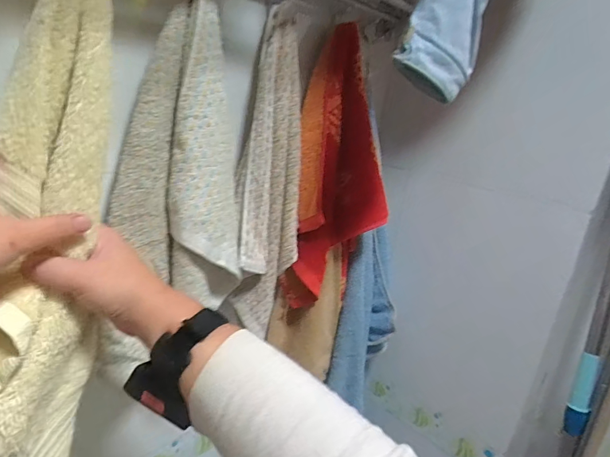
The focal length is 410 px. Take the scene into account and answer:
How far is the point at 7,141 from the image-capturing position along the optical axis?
0.305m

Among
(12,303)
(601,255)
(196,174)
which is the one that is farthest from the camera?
(601,255)

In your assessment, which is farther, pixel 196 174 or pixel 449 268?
pixel 449 268

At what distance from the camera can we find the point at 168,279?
46.7 cm

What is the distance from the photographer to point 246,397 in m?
0.300

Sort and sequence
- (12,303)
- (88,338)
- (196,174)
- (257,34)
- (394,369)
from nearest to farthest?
(12,303) < (88,338) < (196,174) < (257,34) < (394,369)

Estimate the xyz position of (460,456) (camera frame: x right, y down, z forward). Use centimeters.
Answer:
(29.7, 43.5, 77.3)

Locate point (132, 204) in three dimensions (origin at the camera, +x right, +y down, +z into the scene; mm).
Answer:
(-184, -25, 431)

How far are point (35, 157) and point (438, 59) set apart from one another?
0.366 m

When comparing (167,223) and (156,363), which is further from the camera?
(167,223)

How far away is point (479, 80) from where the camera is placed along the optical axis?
0.661 m

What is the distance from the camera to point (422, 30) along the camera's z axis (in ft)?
1.279

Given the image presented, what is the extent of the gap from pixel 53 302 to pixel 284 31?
0.394 meters

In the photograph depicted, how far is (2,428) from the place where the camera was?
0.987 feet

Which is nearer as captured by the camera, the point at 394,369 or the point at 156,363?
the point at 156,363

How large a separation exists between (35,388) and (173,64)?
0.323 m

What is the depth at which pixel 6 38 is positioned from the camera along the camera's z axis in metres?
0.340

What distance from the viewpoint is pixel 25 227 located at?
0.276 m

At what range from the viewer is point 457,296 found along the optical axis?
31.61 inches

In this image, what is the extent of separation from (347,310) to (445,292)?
0.740 feet

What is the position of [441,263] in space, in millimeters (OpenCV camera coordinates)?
(268, 68, 794)

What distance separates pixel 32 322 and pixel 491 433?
2.627 feet

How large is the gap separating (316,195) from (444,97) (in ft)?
0.801
